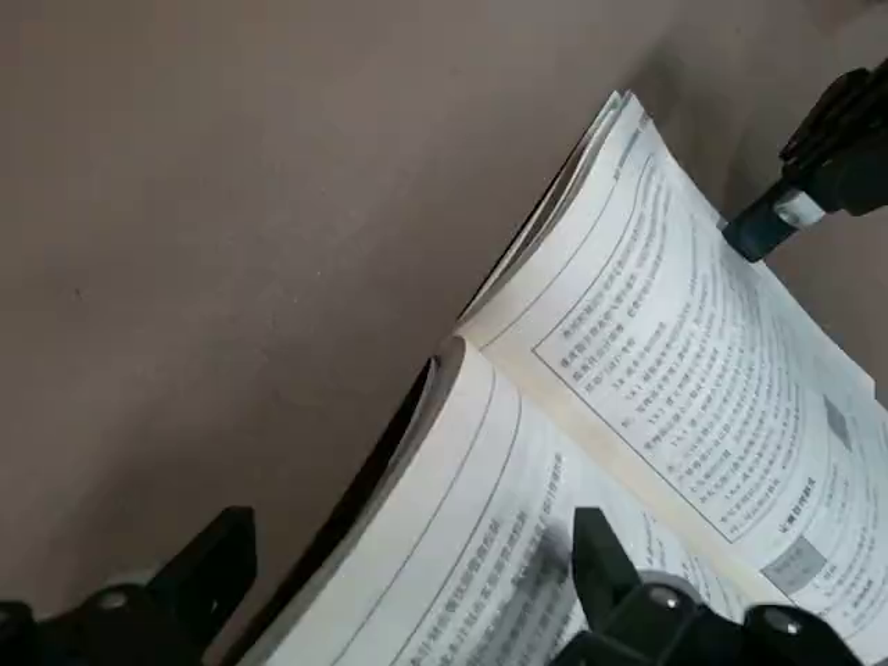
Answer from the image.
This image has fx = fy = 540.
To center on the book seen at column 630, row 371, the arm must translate right.
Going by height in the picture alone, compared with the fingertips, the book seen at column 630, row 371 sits higher.
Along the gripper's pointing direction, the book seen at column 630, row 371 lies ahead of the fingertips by 1.7 in.
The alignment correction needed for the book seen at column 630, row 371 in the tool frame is 2.9 in right and 1.4 in up.
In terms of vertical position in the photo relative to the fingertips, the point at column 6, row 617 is further down.
